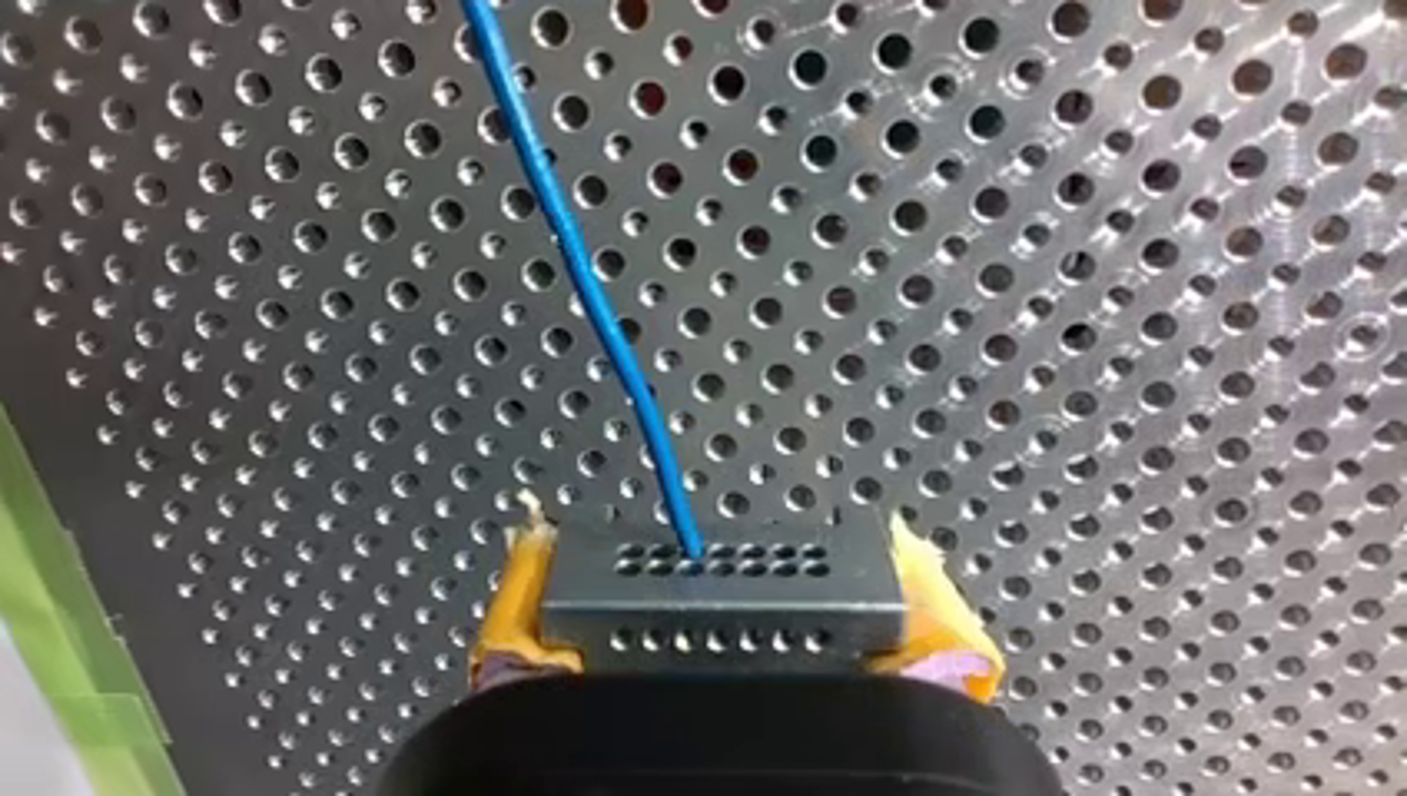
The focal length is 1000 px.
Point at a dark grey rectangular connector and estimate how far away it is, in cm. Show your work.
Location: (784, 605)
Opposite edges: (545, 600), (900, 592)
Size in the image = √((900 - 545)² + (600 - 592)²) = 355 px
Physical size ≈ 4.0 cm
Depth = focal length × physical size / size in the image = 1000 × 4.0 / 355 = 11.3 cm
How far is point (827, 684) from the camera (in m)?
0.084
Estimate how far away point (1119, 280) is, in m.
0.258
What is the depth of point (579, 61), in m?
0.246
